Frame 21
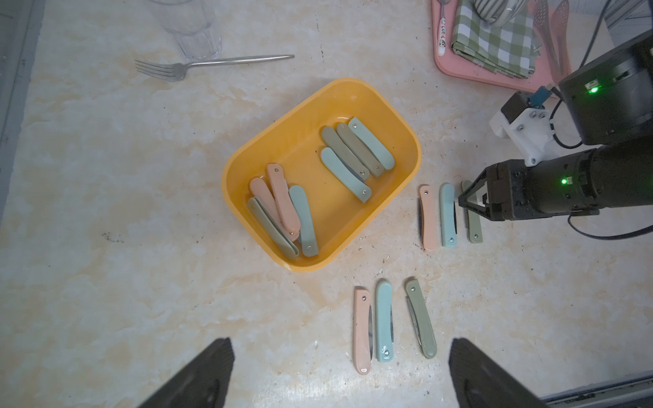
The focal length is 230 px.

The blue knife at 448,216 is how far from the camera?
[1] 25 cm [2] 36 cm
2
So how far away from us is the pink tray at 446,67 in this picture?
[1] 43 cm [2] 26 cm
1
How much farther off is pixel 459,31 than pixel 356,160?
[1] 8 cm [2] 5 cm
1
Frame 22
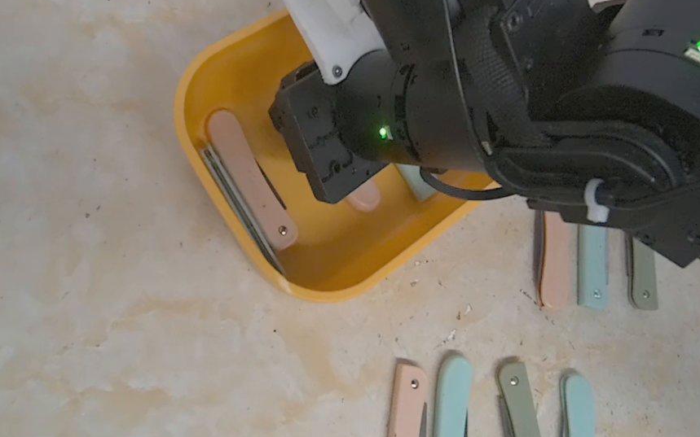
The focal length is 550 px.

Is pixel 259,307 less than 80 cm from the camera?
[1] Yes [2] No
1
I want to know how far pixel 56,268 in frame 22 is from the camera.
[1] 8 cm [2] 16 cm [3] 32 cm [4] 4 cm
3
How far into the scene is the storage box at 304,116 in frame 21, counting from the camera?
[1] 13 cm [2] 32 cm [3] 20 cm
2
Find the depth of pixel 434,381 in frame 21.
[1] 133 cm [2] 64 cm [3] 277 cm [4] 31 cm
4
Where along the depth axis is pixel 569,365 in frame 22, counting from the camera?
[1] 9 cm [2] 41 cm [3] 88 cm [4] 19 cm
2
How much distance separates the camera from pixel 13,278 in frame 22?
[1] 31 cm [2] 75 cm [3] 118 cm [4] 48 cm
1
